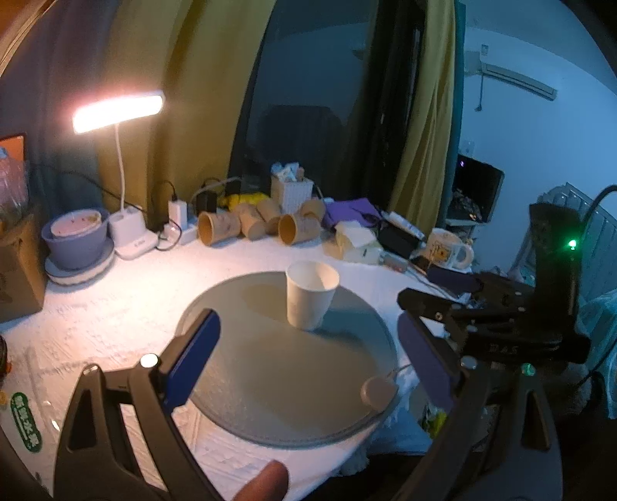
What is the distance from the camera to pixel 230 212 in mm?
568

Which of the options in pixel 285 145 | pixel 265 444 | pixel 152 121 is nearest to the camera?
pixel 265 444

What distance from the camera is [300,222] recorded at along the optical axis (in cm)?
54.0

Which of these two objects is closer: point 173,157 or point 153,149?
point 153,149

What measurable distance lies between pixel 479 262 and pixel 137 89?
7.977ft

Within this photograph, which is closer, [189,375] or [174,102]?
[189,375]

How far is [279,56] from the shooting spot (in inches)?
22.35

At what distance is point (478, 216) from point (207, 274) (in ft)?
6.045

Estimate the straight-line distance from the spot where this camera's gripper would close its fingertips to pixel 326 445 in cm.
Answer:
17.5

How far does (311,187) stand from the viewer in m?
0.681

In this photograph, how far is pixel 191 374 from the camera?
0.075m

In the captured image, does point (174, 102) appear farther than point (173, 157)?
No

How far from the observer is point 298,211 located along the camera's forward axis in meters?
0.689

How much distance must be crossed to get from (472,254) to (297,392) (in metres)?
0.582

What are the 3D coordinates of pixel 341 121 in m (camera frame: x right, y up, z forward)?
(0.168, 0.619, 1.018)

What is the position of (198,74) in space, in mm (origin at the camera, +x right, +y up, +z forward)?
(-235, 383, 369)

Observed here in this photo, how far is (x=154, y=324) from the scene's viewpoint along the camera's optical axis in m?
0.274

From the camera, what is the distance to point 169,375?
2.43 inches

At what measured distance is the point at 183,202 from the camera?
1.577ft

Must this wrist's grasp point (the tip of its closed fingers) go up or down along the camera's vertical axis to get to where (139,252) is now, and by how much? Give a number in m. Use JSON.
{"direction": "up", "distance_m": 0.029}

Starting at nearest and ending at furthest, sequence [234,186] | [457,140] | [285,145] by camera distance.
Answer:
[234,186]
[285,145]
[457,140]

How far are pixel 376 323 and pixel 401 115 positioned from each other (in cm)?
115.5

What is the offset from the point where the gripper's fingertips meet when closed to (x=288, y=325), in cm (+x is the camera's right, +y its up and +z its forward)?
(-2.6, -7.6, 20.3)

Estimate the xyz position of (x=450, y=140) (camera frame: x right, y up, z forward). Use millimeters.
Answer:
(791, 601, 1018)

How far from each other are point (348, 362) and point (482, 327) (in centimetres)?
20.7

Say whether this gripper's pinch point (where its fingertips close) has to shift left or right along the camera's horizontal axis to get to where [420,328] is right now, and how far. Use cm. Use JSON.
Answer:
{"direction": "right", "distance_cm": 5.1}

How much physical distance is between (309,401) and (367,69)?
1.404m
